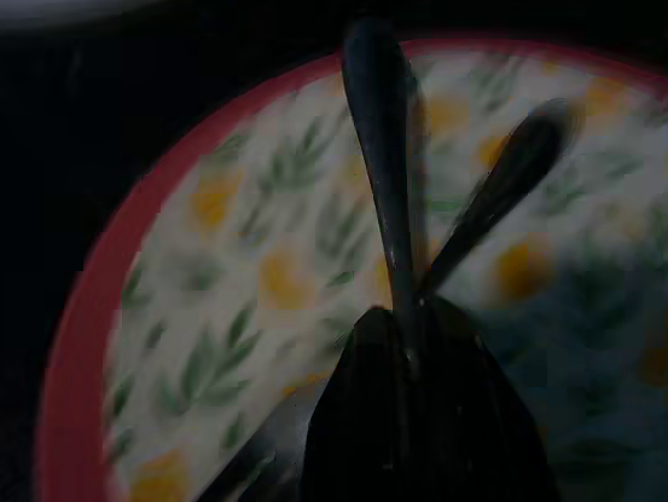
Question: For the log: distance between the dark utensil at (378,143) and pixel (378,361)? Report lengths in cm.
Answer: about 7.0 centimetres

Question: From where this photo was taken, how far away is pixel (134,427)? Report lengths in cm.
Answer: about 11.9 centimetres

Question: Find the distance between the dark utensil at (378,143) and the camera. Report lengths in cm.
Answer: about 13.7 centimetres

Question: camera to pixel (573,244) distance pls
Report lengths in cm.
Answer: about 12.3 centimetres

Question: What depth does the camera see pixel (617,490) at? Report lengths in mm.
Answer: about 96 millimetres

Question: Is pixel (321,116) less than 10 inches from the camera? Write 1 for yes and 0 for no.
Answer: 1

